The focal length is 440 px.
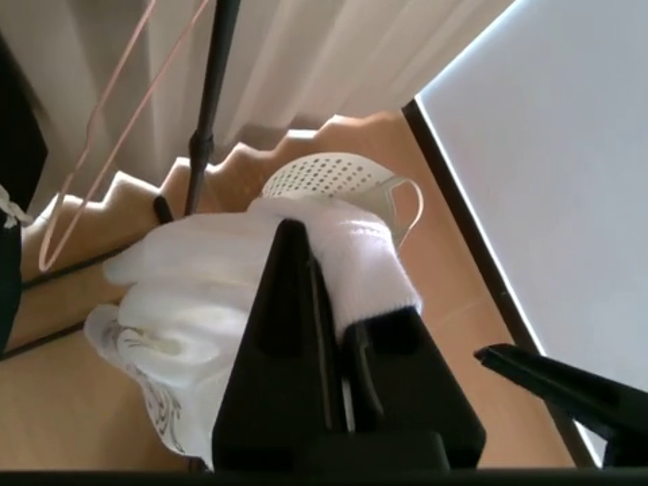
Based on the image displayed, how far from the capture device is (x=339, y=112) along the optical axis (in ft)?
4.972

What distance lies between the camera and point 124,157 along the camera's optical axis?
115.8 cm

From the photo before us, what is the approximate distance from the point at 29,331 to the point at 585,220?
158.9cm

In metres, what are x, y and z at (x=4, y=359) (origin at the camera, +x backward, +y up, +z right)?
(-1.109, -0.313, -0.854)

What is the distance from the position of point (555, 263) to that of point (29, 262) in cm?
158.1

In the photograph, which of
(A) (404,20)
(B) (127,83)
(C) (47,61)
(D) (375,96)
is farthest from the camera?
(D) (375,96)

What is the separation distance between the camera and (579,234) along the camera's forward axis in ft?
4.388

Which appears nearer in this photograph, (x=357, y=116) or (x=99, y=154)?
(x=99, y=154)

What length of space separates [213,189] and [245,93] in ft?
1.536

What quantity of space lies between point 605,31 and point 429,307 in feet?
3.033

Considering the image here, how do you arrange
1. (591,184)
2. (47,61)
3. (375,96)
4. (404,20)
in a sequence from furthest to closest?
1. (375,96)
2. (591,184)
3. (404,20)
4. (47,61)

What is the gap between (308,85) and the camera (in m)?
1.184

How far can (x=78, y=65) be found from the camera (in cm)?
76.0

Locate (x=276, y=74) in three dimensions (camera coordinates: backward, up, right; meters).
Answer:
(-1.091, 0.417, -0.121)

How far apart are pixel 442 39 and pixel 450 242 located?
2.376ft

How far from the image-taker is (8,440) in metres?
1.071

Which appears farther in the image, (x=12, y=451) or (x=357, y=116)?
(x=357, y=116)

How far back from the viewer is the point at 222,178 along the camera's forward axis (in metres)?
1.460

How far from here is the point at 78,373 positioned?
1170 millimetres

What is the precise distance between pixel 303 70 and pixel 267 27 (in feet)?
0.779

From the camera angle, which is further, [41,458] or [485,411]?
[485,411]

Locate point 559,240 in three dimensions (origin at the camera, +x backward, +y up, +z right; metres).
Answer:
(-1.399, 0.006, 0.710)

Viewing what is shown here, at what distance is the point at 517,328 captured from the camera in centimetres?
165.7
